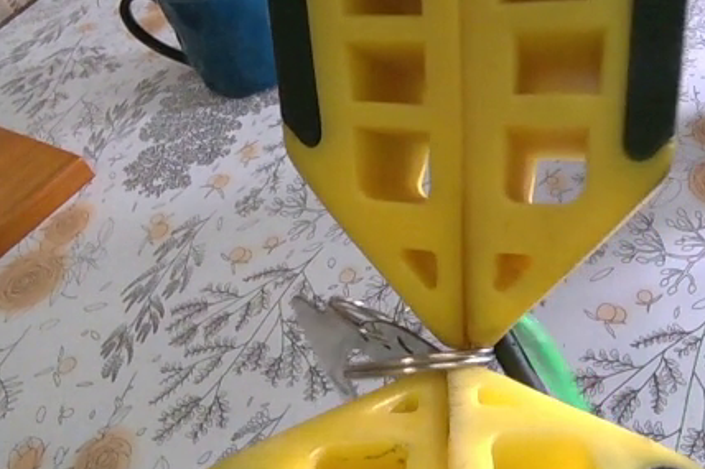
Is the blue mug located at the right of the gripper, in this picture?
no

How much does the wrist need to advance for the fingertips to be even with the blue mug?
352 millimeters

